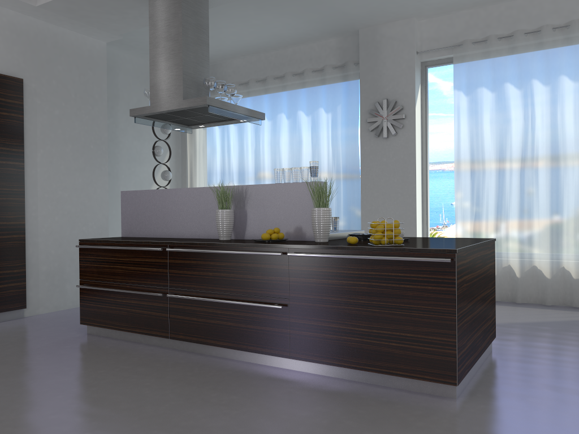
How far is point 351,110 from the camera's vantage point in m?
6.77

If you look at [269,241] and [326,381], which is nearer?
[326,381]

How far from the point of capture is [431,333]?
9.35 feet

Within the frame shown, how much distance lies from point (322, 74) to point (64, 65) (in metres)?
3.32

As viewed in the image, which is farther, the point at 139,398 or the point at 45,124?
the point at 45,124

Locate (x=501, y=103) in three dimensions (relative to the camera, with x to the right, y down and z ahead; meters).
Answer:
(2.47, -1.32, 5.82)

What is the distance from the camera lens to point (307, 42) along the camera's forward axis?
7149 mm

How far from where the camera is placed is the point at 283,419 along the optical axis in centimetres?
258

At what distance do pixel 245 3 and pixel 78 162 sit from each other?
268cm

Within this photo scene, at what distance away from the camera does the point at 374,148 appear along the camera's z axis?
6.56m

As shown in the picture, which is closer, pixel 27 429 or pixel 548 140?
pixel 27 429

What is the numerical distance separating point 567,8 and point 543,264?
2.85 metres

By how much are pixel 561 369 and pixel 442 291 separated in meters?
1.25

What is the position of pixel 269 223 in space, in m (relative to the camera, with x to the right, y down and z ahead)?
(-0.16, 0.05, 3.98)

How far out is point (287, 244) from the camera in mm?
3376

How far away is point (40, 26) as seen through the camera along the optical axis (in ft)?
17.9

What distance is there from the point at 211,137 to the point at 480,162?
418cm

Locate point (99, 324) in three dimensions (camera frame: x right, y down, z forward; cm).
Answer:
(-165, 93, 435)

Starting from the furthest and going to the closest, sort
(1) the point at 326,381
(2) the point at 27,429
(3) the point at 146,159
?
(3) the point at 146,159 → (1) the point at 326,381 → (2) the point at 27,429

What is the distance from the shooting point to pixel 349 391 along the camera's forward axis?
2.97m

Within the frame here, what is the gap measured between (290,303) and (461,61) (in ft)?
13.8

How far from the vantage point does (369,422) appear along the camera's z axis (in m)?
2.54

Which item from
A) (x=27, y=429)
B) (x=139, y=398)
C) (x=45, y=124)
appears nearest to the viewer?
(x=27, y=429)
